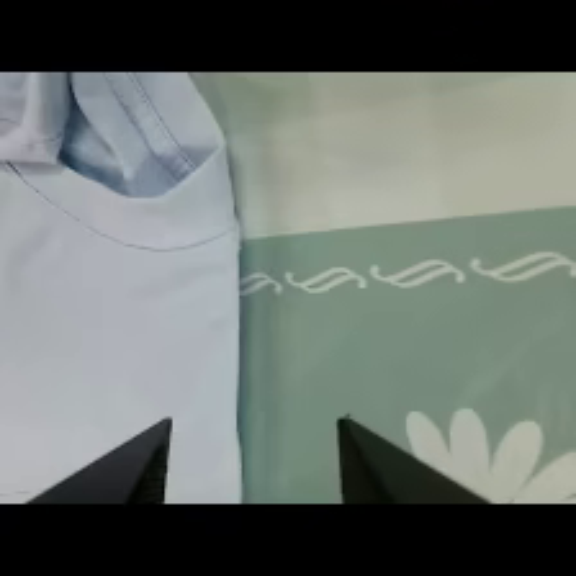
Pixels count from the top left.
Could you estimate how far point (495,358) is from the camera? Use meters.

0.214

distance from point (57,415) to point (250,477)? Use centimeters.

12.2

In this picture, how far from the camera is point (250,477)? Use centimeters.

29.1

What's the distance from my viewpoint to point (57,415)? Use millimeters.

337

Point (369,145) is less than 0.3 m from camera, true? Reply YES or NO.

YES

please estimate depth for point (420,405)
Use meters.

0.234

